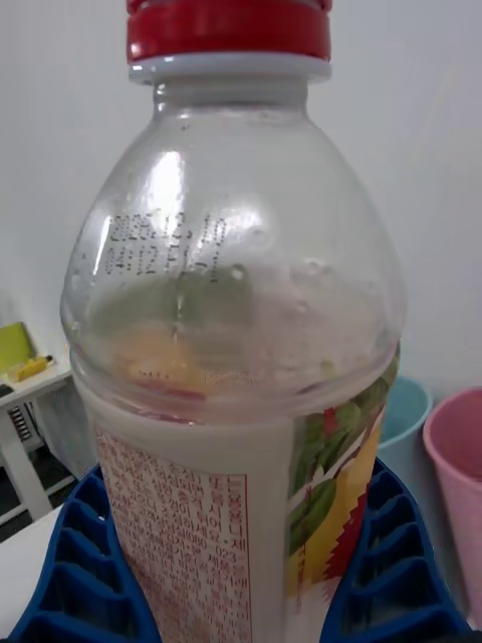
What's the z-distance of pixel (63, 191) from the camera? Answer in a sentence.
The depth of pixel (63, 191) is 95.0 centimetres.

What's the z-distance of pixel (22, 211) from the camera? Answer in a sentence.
The depth of pixel (22, 211) is 125.4 centimetres.

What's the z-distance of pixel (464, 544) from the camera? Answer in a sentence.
The depth of pixel (464, 544) is 27.5 centimetres.

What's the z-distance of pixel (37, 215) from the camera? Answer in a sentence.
The depth of pixel (37, 215) is 116.2 centimetres.

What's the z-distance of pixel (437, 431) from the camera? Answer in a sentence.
The depth of pixel (437, 431) is 31.9 centimetres.

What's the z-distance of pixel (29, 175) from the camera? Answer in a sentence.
The depth of pixel (29, 175) is 108.5 centimetres.

